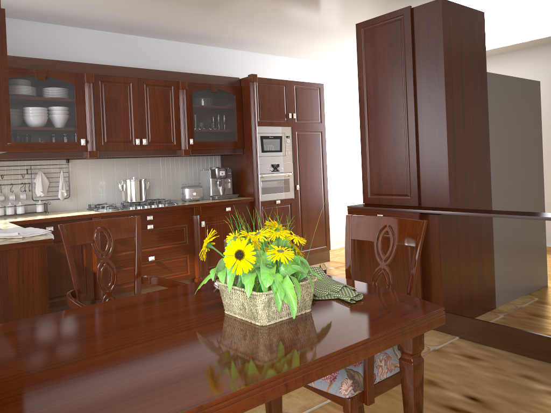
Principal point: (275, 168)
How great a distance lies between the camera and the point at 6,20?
3.93 metres

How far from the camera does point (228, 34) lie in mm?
4720

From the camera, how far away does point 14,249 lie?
2.30 metres

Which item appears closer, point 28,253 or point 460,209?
point 28,253

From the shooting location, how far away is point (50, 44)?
414 cm

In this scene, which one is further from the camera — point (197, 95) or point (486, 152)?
point (197, 95)

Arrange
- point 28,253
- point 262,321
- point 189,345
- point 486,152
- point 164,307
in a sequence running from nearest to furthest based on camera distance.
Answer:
1. point 189,345
2. point 262,321
3. point 164,307
4. point 28,253
5. point 486,152

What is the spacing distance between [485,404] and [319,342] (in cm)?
163

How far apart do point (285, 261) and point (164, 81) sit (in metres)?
3.47

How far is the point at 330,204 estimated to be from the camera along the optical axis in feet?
20.5

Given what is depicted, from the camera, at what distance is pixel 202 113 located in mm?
4542

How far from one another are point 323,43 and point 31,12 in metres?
2.86

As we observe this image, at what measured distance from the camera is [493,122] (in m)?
3.55

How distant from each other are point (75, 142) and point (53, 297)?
1.20 m

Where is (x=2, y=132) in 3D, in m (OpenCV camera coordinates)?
(-1.32, -0.17, 2.30)

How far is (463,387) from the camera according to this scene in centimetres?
235

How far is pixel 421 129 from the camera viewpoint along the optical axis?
10.8 feet

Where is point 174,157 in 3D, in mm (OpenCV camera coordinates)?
(-1034, -108, 4847)

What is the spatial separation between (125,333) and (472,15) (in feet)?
10.6

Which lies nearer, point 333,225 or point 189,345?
point 189,345

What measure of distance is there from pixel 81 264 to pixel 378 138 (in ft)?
8.15

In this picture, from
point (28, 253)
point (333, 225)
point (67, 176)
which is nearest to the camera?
point (28, 253)

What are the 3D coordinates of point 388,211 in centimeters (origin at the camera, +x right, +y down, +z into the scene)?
(79, 30, 332)
